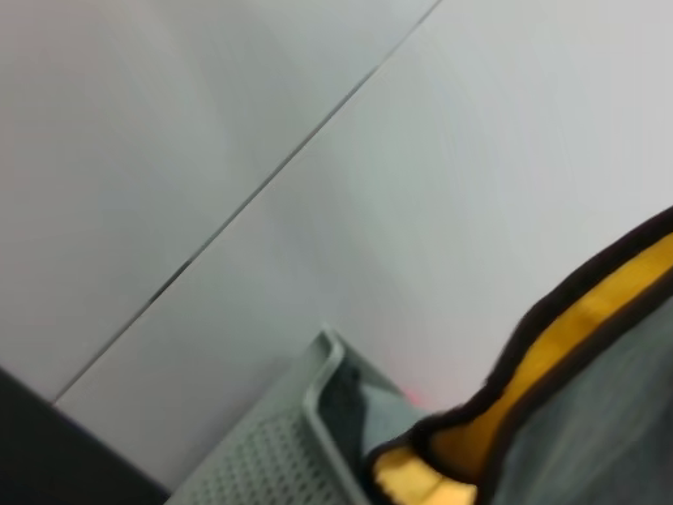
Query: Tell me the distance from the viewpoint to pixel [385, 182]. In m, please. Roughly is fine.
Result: 0.64m
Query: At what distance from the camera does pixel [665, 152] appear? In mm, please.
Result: 687mm
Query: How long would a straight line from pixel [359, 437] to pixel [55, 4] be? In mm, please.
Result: 361mm
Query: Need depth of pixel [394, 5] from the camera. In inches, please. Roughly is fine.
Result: 24in
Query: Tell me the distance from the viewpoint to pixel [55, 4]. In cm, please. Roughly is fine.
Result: 56cm
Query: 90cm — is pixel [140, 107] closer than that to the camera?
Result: Yes
